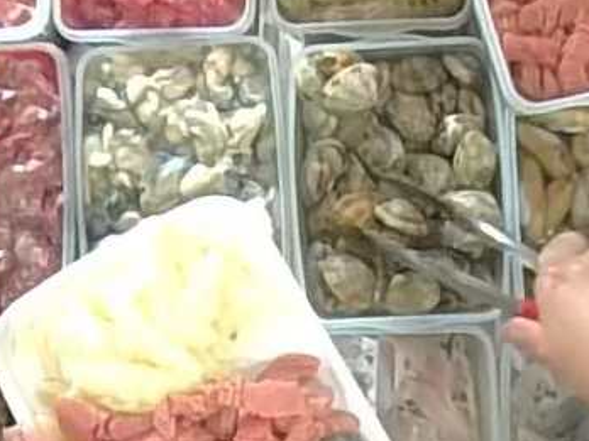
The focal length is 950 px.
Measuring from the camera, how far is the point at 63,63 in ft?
1.983

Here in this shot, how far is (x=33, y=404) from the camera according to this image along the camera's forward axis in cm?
42.1

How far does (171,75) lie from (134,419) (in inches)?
10.04

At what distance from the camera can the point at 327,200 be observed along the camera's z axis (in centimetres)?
59.9

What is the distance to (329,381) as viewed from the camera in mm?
415

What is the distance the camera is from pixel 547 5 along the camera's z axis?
0.540 meters

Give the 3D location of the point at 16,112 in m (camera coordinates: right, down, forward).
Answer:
(-0.173, -0.067, 0.599)

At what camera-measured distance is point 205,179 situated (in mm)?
588

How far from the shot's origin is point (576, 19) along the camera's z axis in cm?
53.5

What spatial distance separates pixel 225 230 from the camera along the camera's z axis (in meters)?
0.425

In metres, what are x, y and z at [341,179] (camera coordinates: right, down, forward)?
(0.030, -0.026, 0.601)

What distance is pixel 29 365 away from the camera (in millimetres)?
423

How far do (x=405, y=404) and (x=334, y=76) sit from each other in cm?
21.6

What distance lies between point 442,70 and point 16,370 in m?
0.323

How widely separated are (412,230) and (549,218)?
0.087 m

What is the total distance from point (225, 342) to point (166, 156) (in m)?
0.195

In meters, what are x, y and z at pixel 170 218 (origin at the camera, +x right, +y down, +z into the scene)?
(-0.054, -0.001, 0.421)

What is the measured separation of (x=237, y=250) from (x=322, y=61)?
19.3cm
